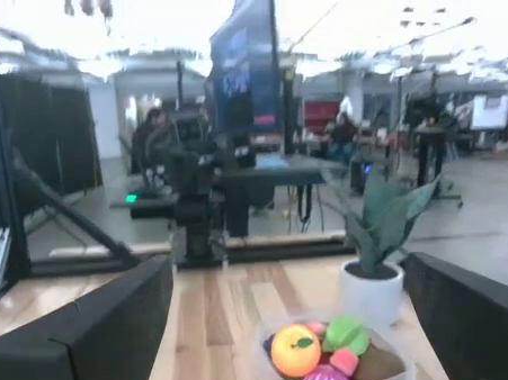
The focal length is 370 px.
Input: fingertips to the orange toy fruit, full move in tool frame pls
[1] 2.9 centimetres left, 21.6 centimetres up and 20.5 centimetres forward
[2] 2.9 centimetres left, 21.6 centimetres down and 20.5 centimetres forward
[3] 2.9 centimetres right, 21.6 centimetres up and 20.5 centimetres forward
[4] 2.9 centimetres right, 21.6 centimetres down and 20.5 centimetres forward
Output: 4
